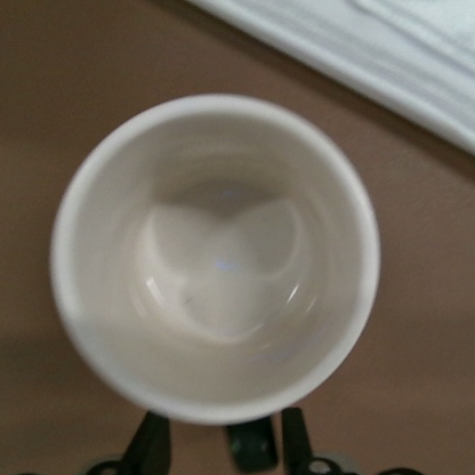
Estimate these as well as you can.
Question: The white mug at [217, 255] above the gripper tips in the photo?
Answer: yes

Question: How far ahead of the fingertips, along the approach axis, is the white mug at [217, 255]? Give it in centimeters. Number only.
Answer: 3.5

